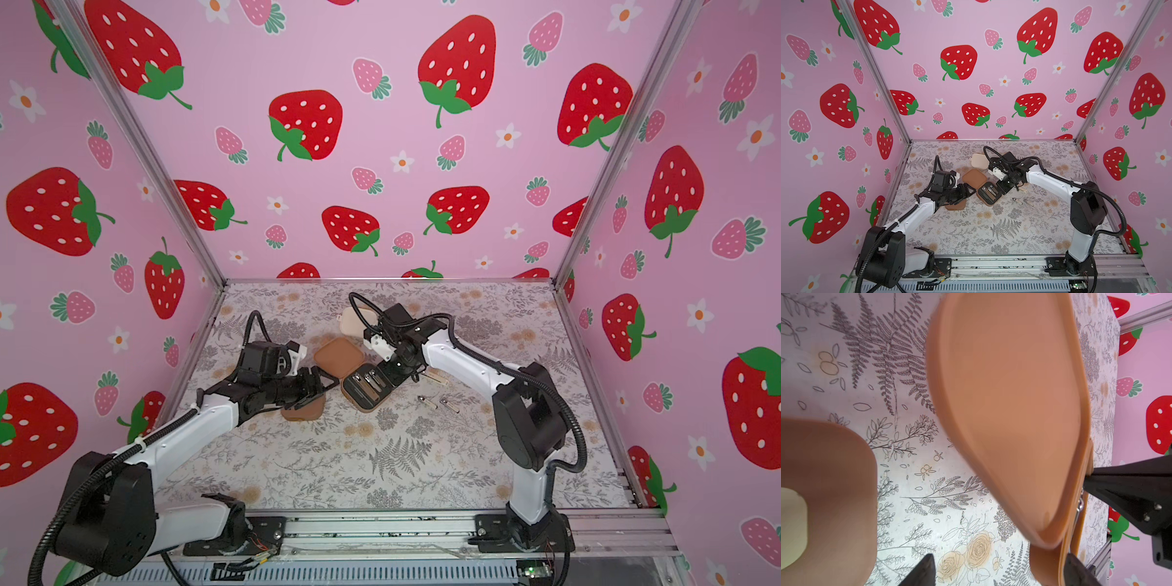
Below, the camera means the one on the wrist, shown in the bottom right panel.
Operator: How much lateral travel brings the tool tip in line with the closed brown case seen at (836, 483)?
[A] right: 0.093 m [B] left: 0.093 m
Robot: B
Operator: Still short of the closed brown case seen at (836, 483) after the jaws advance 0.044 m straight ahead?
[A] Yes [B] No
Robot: B
